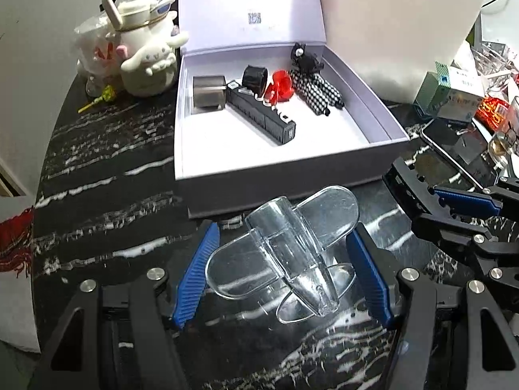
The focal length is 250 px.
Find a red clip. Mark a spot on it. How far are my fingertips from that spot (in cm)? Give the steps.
Where the fingertips would meet: pixel (279, 225), depth: about 13.1 cm
Red clip: pixel (280, 91), depth: about 32.3 cm
Forward = object depth - fingertip depth = 32.3 - 13.1 = 19.2 cm
Right of the fingertips: about 0.0 cm
Down from the fingertips: about -12.8 cm
Straight-line distance = sqrt(forward^2 + right^2 + down^2) = sqrt(19.2^2 + 0.0^2 + (-12.8)^2) = 23.1 cm
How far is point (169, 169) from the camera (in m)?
0.251
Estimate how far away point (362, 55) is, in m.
0.341
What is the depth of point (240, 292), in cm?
9.8
